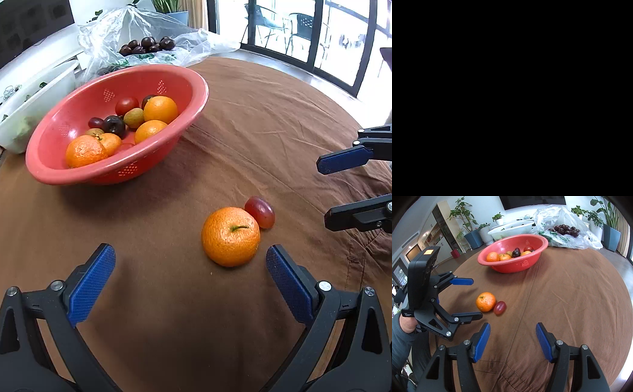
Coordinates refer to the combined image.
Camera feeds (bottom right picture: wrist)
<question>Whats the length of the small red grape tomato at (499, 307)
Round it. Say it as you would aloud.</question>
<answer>three centimetres</answer>
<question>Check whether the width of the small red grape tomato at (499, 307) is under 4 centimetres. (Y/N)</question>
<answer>Y</answer>
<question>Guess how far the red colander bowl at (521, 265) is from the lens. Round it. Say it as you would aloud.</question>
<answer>nineteen centimetres</answer>
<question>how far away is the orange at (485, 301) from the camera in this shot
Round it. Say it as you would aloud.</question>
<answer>sixteen centimetres</answer>
